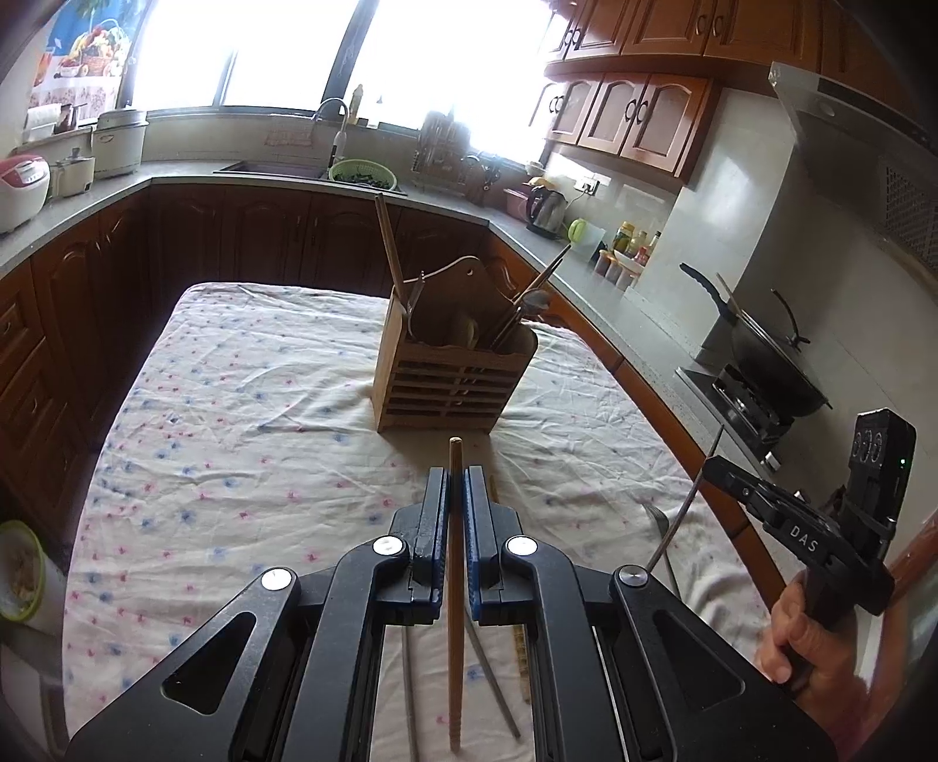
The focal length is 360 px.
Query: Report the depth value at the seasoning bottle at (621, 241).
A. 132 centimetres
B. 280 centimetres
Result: A
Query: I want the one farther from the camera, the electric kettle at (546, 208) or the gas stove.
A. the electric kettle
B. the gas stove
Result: A
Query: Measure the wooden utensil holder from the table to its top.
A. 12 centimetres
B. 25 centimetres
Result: A
